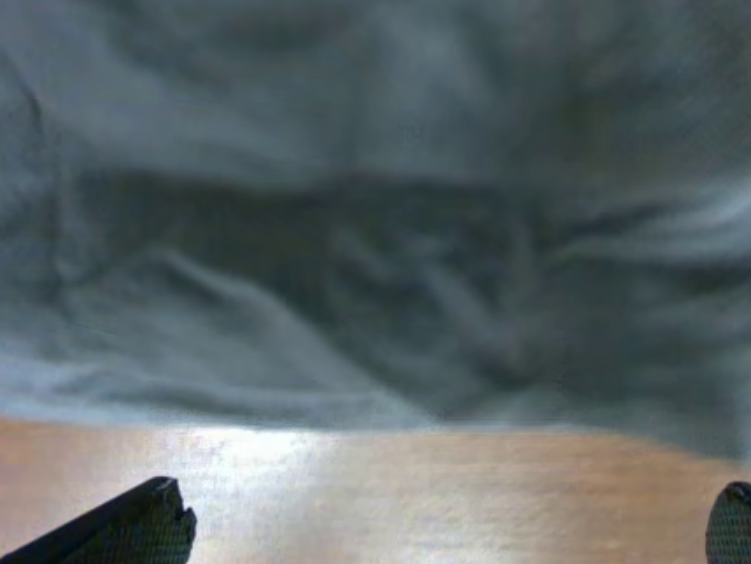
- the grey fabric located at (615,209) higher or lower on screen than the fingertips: higher
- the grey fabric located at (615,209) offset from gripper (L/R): right 3.7 centimeters
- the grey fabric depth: 12.8 centimeters
